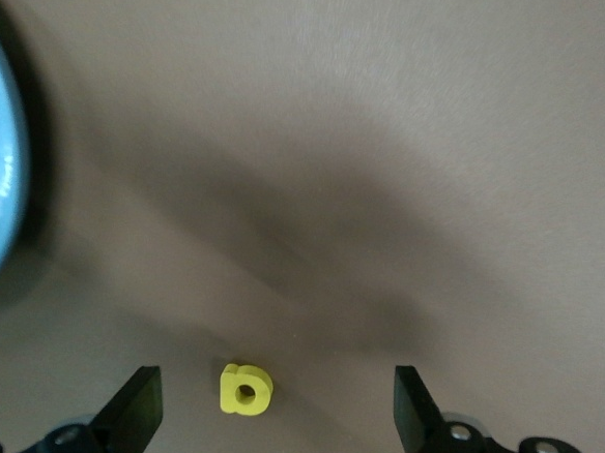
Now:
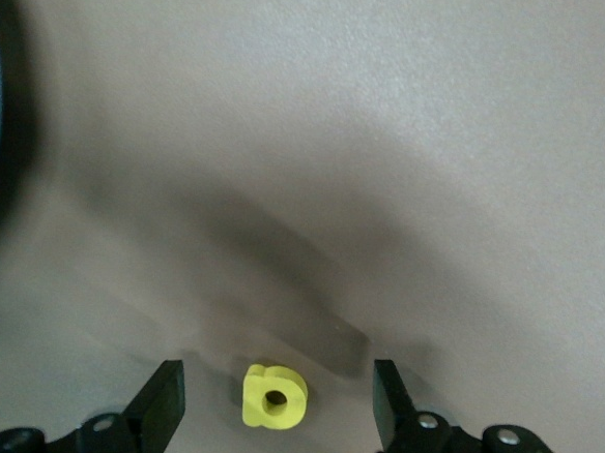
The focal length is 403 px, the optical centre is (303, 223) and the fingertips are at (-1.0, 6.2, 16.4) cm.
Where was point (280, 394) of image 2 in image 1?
[250, 387]
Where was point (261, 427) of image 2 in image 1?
[235, 413]
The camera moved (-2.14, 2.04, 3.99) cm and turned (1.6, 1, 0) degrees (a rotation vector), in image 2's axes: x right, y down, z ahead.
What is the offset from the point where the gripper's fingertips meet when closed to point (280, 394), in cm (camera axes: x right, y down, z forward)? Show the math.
In image 1: (250, 387)
Lens distortion: small
Corrected for the turn = (250, 387) rotated by (-1.6, -1, 0) degrees = (242, 401)
Shift in x = 242 − 280 = -38 px
Pixels from centre = 242 − 303 = -61 px
Depth = (focal length × move right − pixels from centre × move ahead) ÷ shift = (403 × (-2.14) − (-61) × 3.99) ÷ (-38) = (-862.42 − (-243.39)) ÷ (-38) = -619.03 ÷ (-38) = 16.3 cm
Right of the camera = (x − centre x) × depth ÷ focal length = (280 − 303) × 16.3 ÷ 403 = -0.9 cm
Down from the camera = (y − centre y) × depth ÷ focal length = (394 − 223) × 16.3 ÷ 403 = 6.9 cm
From the fingertips = (right, down, depth) − fingertips = (-0.9, 6.9, 16.3) − (-1.0, 6.2, 16.4) = (0.1, 0.7, -0.1) cm
Between the fingers? yes
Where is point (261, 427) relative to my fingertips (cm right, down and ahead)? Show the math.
In image 1: (235, 413)
Lens distortion: small
Corrected for the turn = (235, 413) rotated by (-1.6, -1, 0) degrees = (227, 428)
Shift in x = 227 − 261 = -34 px
Pixels from centre = 227 − 303 = -76 px
Depth = (focal length × move right − pixels from centre × move ahead) ÷ shift = (403 × (-2.14) − (-76) × 3.99) ÷ (-34) = (-862.42 − (-303.24)) ÷ (-34) = -559.18 ÷ (-34) = 16.4 cm
Right of the camera = (x − centre x) × depth ÷ focal length = (261 − 303) × 16.4 ÷ 403 = -1.7 cm
Down from the camera = (y − centre y) × depth ÷ focal length = (427 − 223) × 16.4 ÷ 403 = 8.3 cm
From the fingertips = (right, down, depth) − fingertips = (-1.7, 8.3, 16.4) − (-1.0, 6.2, 16.4) = (-0.7, 2.1, 0.0) cm
Between the fingers? no
